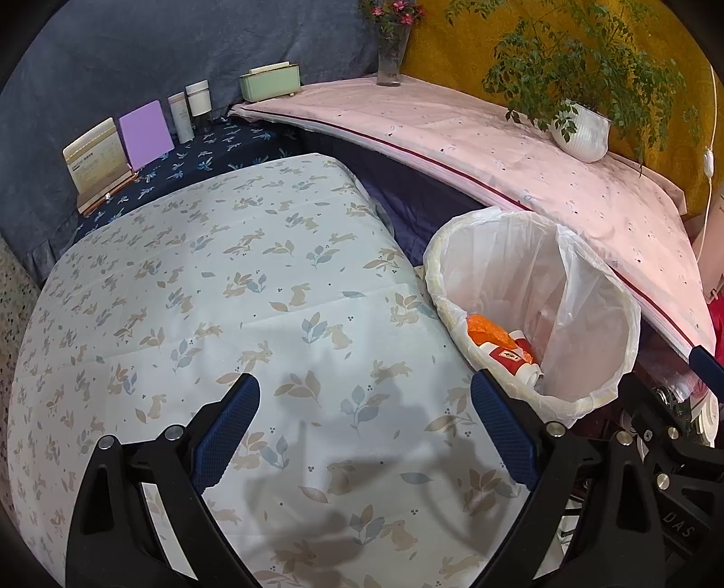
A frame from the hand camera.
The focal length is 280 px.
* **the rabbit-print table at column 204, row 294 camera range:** 24.5cm.
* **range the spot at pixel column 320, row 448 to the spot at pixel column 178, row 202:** 43.1cm.
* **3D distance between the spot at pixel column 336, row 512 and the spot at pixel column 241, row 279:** 22.1cm.
